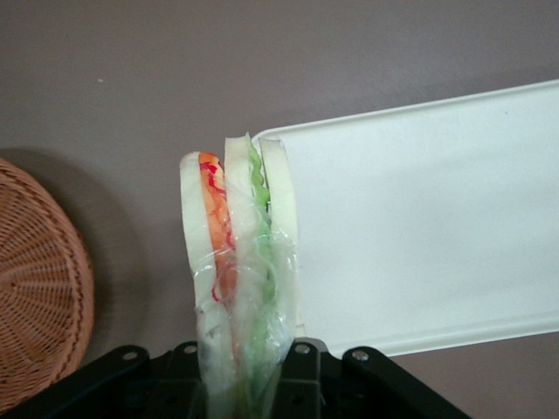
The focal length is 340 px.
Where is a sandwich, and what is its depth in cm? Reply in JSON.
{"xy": [238, 263], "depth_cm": 12.1}
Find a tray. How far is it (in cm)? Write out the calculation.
Position in the image: (419, 219)
Opposite edges: (405, 107), (447, 347)
Span in the image = sqrt((447 - 405)^2 + (347 - 107)^2) = 244 px
Real span: about 26.9 cm
Distance from the camera = focal length * real span / span in the image = 340 * 26.9 / 244 = 37.5 cm
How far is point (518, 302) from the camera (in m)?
0.371
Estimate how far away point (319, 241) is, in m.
0.368
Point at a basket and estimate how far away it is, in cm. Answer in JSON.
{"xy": [39, 289], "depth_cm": 36.6}
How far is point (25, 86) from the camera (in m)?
0.361
